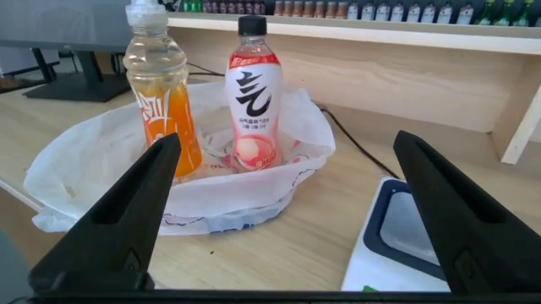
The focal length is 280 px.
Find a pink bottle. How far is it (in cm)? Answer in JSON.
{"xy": [254, 80], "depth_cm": 27.5}
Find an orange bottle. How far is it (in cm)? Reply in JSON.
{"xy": [155, 58], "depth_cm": 27.8}
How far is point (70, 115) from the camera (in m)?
0.571
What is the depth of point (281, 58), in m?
0.608
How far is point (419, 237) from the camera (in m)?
0.219
